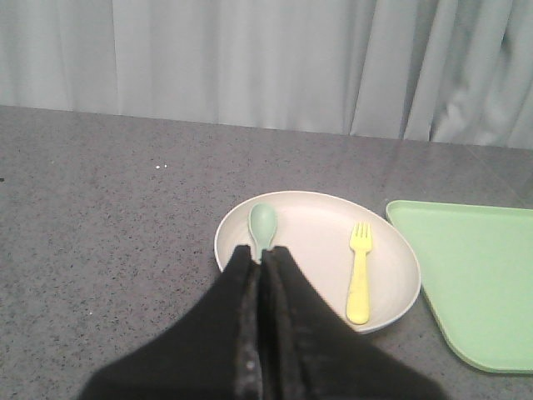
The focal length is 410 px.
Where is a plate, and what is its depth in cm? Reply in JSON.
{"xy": [315, 221], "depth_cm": 53.0}
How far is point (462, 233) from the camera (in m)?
0.551
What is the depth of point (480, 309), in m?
0.435
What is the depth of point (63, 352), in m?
0.346
